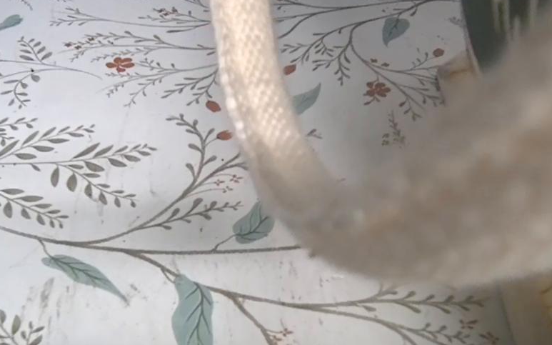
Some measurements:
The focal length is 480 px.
Where along the depth axis is the point at (146, 141), counting from the camera? Tell me briefly.
Answer: About 9.2 inches.
Where along the depth axis is the point at (408, 123), counting from the camera? Tell me briefly.
Answer: About 10.1 inches.
Where along the depth axis is the point at (357, 335), counting from the camera? Tell me briefly.
Answer: About 6.5 inches.
Where along the depth axis is the point at (101, 136), counting from the camera? Tell me briefly.
Answer: About 9.3 inches.
Where along the depth axis is the point at (196, 156), counting from the camera? Tell me briefly.
Answer: About 9.0 inches.
